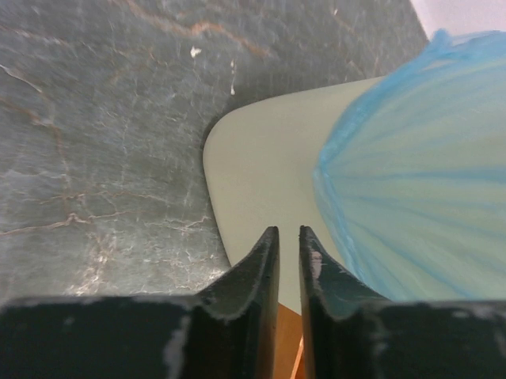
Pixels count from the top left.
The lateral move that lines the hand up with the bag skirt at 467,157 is 8cm right.
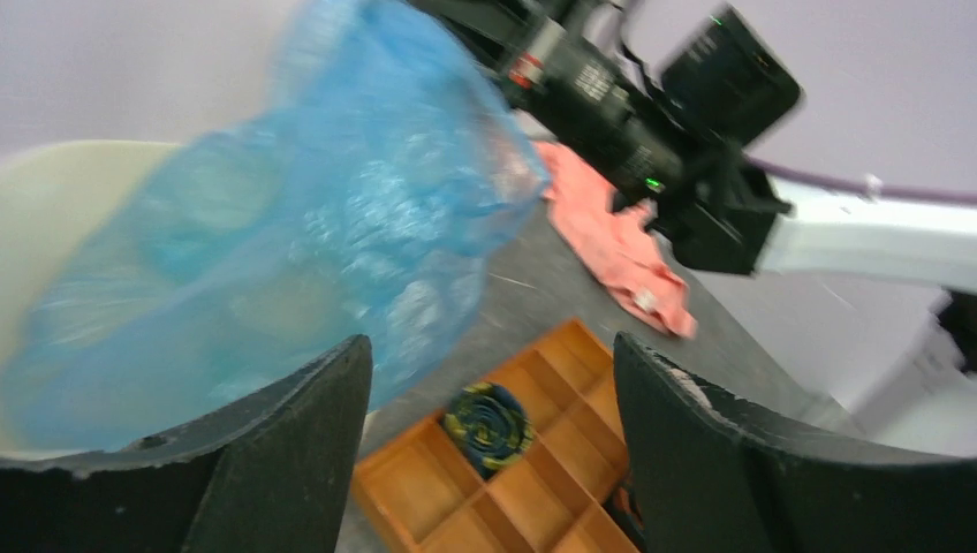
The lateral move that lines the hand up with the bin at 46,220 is 26cm left.
